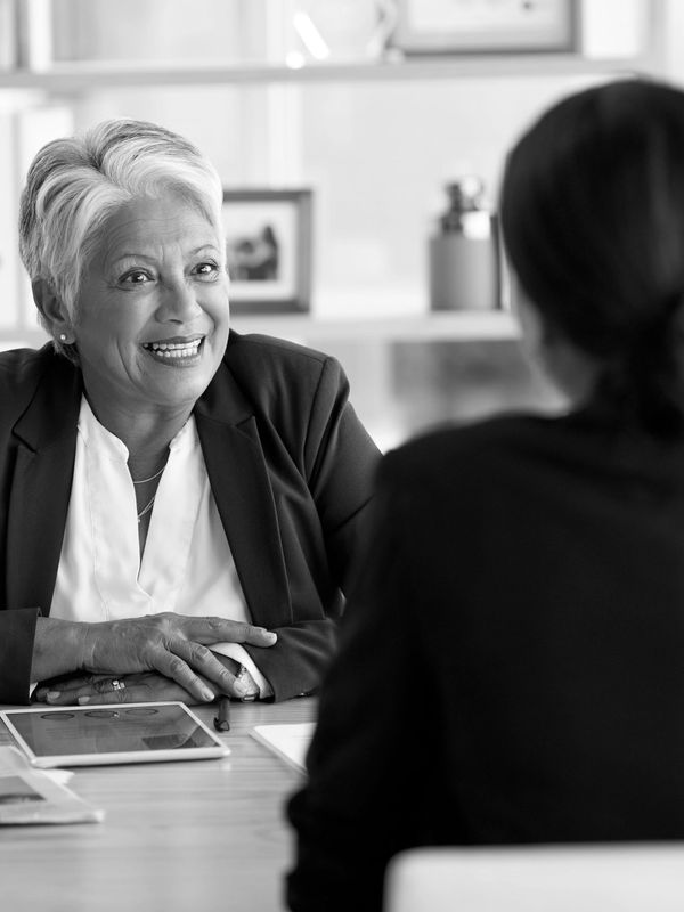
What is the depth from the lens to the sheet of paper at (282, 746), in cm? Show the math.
Edges: (251, 734), (312, 734)
Physical size across the line of sight ~ 5.1 cm
Size in the image = 312 - 251 = 61 px
Focal length ~ 2760 px
Depth = focal length * physical size / size in the image = 2760 * 5.1 / 61 = 230.8 cm
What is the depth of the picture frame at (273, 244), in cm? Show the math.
Edges: (267, 189), (267, 314)
Physical size across the line of sight ~ 14.5 cm
Size in the image = 314 - 189 = 125 px
Depth = focal length * physical size / size in the image = 2760 * 14.5 / 125 = 320.2 cm
